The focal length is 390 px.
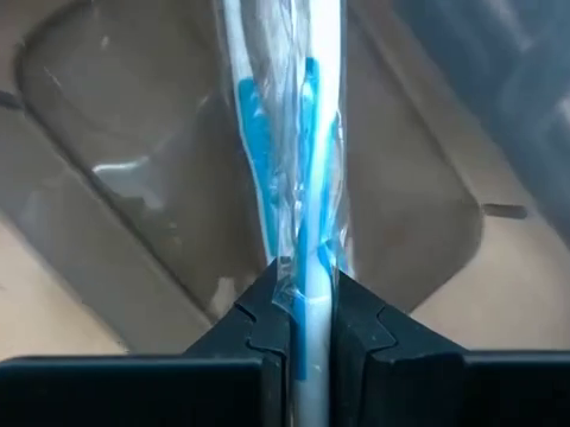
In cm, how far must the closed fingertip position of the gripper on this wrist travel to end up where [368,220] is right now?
6.0

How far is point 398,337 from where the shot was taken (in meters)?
0.064

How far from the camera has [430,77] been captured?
0.159m

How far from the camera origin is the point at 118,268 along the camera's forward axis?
0.467ft

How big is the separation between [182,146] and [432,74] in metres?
0.105

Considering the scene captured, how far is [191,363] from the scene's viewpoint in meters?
0.035

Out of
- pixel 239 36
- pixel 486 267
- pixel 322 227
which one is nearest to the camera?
pixel 322 227

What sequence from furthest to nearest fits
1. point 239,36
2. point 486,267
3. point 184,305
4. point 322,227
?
point 486,267 → point 184,305 → point 239,36 → point 322,227

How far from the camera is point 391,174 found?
161 mm

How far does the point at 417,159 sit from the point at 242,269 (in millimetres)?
85

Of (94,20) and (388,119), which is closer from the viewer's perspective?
(94,20)

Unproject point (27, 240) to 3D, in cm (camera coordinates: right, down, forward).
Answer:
(-9.2, 1.0, 13.4)

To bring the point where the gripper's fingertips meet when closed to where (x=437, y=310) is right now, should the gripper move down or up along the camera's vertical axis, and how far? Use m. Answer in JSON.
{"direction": "down", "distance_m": 0.025}

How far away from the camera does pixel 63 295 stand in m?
0.139

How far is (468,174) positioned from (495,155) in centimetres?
1.5

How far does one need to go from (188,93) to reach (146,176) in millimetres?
34

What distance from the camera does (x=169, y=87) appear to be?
0.139 metres

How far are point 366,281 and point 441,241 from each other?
0.037m

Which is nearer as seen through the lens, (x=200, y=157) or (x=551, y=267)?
(x=200, y=157)

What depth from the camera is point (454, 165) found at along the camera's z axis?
0.545 feet

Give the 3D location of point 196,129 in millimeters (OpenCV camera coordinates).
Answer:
(-33, -31, 143)

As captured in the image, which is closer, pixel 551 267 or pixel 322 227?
pixel 322 227

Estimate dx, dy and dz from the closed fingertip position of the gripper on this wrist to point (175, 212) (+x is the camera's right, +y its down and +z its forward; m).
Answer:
(-0.048, -0.018, 0.034)

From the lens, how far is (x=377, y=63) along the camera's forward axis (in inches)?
6.06

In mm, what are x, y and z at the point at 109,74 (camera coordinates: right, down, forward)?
(-62, -50, 134)

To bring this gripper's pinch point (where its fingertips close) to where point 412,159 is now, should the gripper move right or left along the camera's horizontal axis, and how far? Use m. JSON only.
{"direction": "right", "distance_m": 0.047}

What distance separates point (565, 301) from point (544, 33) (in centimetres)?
12.3
